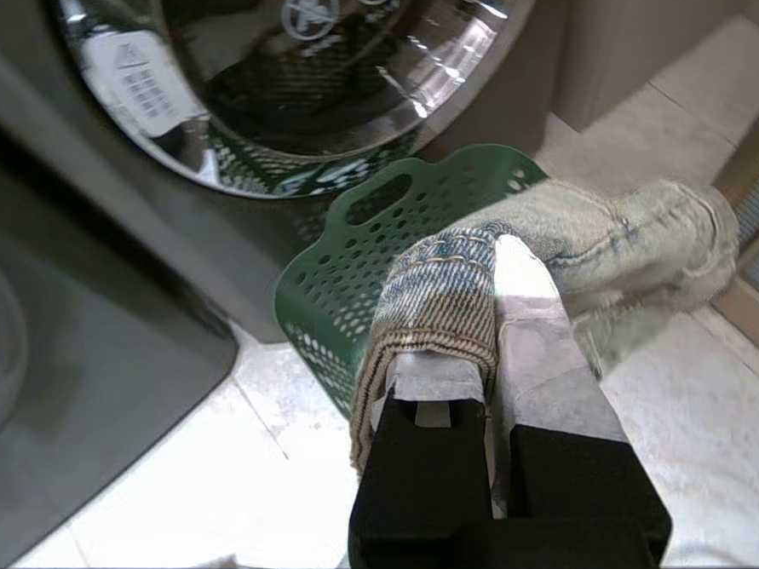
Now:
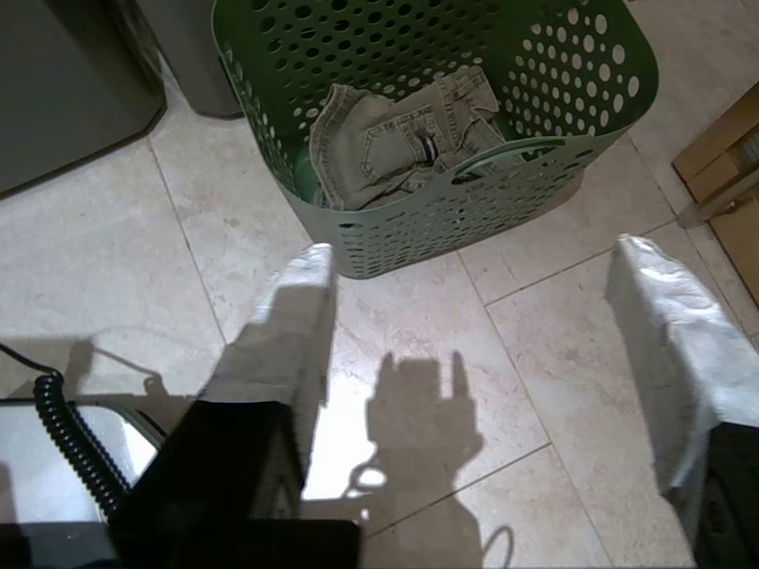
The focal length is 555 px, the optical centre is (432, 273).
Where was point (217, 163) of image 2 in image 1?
[290, 380]
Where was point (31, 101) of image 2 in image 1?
[148, 390]
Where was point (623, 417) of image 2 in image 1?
[692, 500]
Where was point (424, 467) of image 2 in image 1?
out of view
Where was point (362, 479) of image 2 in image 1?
out of view
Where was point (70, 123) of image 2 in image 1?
[176, 392]
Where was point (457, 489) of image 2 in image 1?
out of view
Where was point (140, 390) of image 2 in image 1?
out of view
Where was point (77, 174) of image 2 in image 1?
[185, 422]
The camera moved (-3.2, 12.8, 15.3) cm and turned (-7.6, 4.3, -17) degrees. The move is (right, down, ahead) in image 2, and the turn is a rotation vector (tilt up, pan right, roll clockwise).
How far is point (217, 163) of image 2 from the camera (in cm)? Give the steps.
Same point in image 1: (290, 380)
Lens distortion: small
Corrected for the turn = (290, 380) rotated by (7.6, -4.3, 17) degrees = (232, 255)
Shift in y = 255 - 163 = 92 px
Pixels from centre = 255 - 273 = -18 px
Depth = (focal length * move down - pixels from centre * move ahead) / shift = (555 * 12.8 - (-18) * 15.3) / 92 = (7104 - (-275.4)) / 92 = 7379.4 / 92 = 80.2 cm
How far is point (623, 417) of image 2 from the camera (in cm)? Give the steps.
Same point in image 1: (692, 500)
Lens distortion: small
Corrected for the turn = (692, 500) rotated by (7.6, -4.3, 17) degrees = (571, 468)
Shift in x = 571 - 623 = -52 px
Pixels from centre = 571 - 432 = 139 px
Depth = (focal length * move right - pixels from centre * move ahead) / shift = (555 * (-3.2) - 139 * 15.3) / (-52) = (-1776 - 2126.7) / (-52) = -3902.7 / (-52) = 75.1 cm
